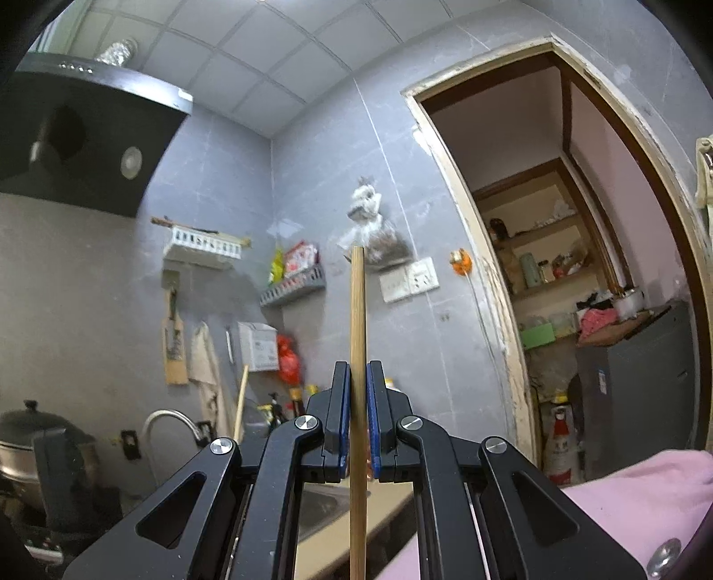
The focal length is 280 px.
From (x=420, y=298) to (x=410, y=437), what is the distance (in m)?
0.703

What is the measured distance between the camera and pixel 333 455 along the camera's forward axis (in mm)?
68

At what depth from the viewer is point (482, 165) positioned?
5.935 ft

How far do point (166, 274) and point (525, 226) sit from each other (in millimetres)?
2190

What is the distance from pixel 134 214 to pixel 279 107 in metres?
0.949

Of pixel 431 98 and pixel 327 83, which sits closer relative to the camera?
pixel 431 98

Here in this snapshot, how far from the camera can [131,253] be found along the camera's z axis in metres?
0.627

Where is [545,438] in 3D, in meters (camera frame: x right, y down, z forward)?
(1.197, 0.877, 1.231)

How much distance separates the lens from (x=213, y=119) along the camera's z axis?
1.021 m

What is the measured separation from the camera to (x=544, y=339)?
144.9cm

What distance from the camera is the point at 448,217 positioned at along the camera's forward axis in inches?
28.66

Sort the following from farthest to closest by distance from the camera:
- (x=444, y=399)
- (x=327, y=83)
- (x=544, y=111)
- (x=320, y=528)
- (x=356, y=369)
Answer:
(x=544, y=111) → (x=327, y=83) → (x=444, y=399) → (x=320, y=528) → (x=356, y=369)

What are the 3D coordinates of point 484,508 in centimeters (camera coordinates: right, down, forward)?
(3.5, 5.6, 5.0)

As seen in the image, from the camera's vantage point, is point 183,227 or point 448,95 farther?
point 448,95

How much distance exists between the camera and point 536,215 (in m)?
1.683

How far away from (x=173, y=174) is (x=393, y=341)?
3.275ft

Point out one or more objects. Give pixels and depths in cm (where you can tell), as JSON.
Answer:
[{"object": "pink tablecloth", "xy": [633, 495]}, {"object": "pot", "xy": [22, 442]}, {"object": "range hood", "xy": [89, 134]}, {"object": "doorway", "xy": [579, 268], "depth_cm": 142.1}]

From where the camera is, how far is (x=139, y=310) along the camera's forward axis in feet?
2.018
